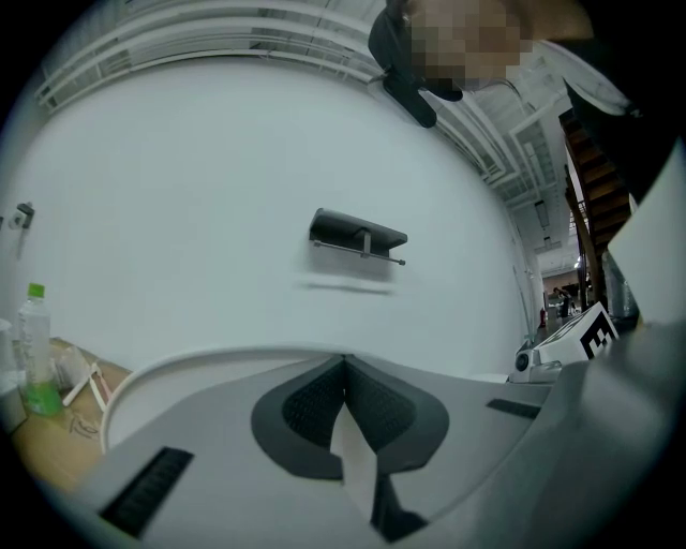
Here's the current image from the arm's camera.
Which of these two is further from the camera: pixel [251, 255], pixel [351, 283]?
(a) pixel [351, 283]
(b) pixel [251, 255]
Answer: a
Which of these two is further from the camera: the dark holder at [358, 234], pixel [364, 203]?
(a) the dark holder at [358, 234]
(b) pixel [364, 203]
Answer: b
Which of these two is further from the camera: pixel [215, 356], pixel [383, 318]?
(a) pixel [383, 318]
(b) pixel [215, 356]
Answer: a
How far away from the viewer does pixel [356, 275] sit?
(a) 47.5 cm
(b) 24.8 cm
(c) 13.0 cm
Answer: a
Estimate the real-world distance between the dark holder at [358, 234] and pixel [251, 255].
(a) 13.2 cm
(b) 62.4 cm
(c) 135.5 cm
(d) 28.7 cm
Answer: d
